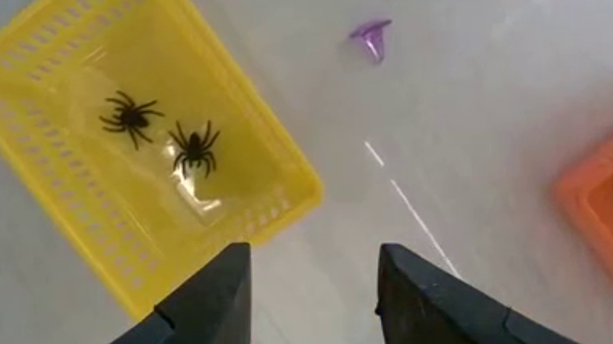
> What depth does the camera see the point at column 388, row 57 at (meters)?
Looking through the camera, the point at column 388, row 57 is about 0.299 meters away.
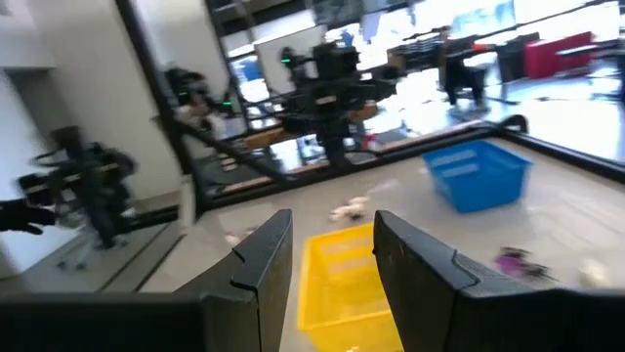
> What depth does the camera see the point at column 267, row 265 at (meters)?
Looking through the camera, the point at column 267, row 265 is about 0.068 meters away.
